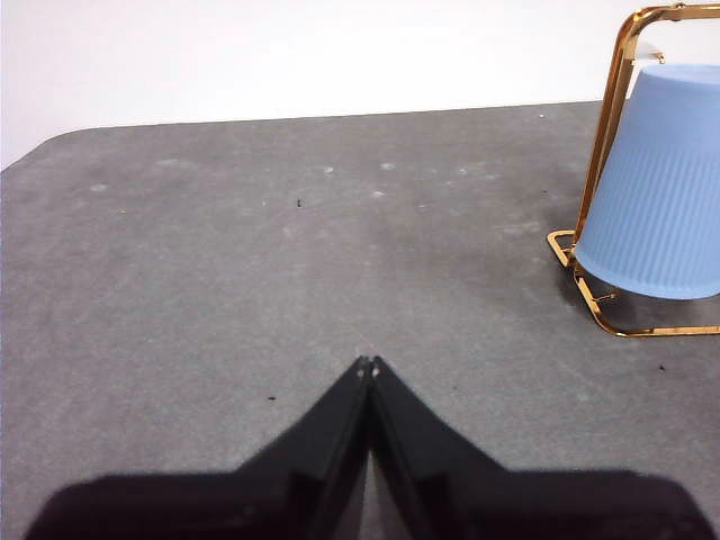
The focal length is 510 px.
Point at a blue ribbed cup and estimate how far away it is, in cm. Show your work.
Pixel: (648, 242)
Edge pixels: (647, 66), (647, 295)
Span in pixels = 295 - 66 = 229 px
True span ≈ 11.6 cm
Distance from the camera = focal length × true span / span in pixels = 510 × 11.6 / 229 = 25.8 cm
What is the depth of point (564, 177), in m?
0.513
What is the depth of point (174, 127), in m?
0.693
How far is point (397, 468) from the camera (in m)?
0.085
